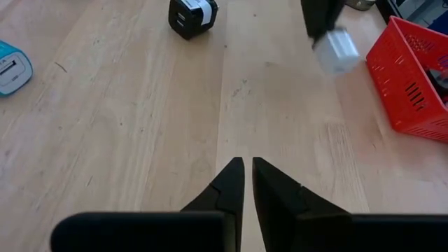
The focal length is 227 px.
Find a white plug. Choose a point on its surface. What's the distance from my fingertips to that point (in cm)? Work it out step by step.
Where the fingertips would meet: at (247, 165), depth ~ 10.9 cm
White plug: at (336, 51), depth ~ 20.8 cm
Forward = object depth - fingertip depth = 20.8 - 10.9 = 9.9 cm
Right of the fingertips ~ 9.2 cm
Down from the fingertips ~ -8.8 cm
Straight-line distance = sqrt(forward**2 + right**2 + down**2) = sqrt(9.9**2 + 9.2**2 + (-8.8)**2) = 16.1 cm
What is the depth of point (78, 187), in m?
0.140
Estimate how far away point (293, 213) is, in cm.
5.7
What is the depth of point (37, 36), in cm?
18.6
